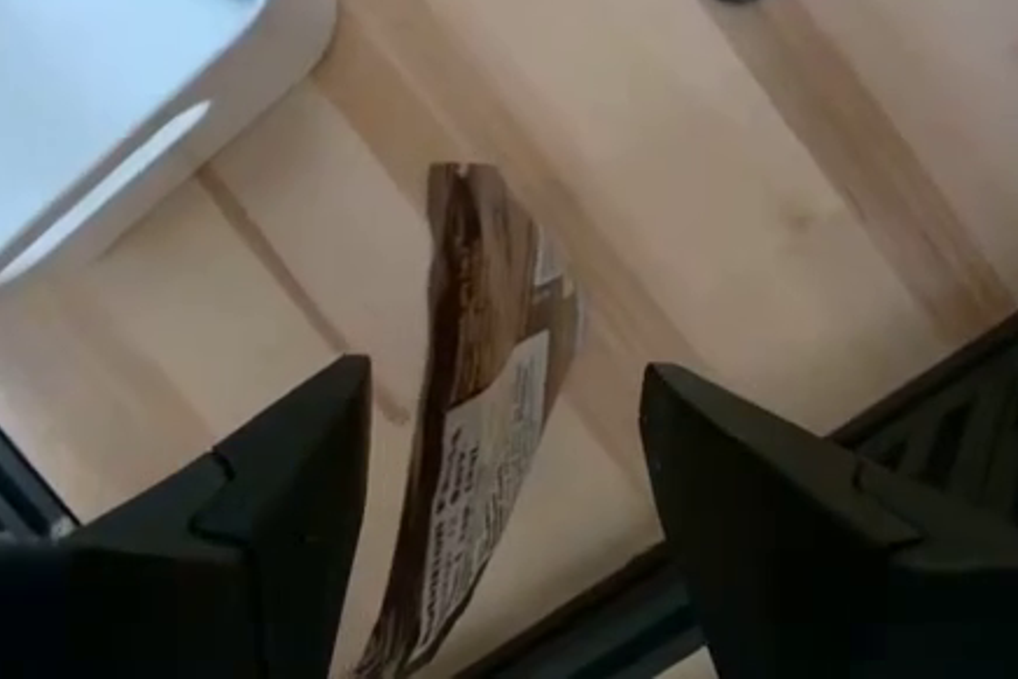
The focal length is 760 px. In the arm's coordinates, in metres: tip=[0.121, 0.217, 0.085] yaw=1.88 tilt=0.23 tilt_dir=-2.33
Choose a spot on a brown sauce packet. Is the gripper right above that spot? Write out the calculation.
Brown sauce packet: at (475, 421)
Spot straight below the gripper: (516, 352)
Offset right in the image ≈ -0.007 m
Offset up in the image ≈ -0.007 m
Image right, in the arm's axes = (cos(yaw), sin(yaw)) = (cos(1.88), sin(1.88)) = (-0.304, 0.953)
Image up, in the arm's axes = (-sin(yaw), cos(yaw)) = (-0.953, -0.304)
Move = offset right × image right + offset up × image up = -0.007 × (-0.304, 0.953) + (-0.007) × (-0.953, -0.304) = (0.009, -0.005) m
Goal = tip + move = (0.121, 0.217) + (0.009, -0.005) = (0.130, 0.212) m
Length of the move = √(0.009² + (-0.005)²) = 0.010 m
Lined up (within 0.02 m)? 0.010 < 0.02, so yes
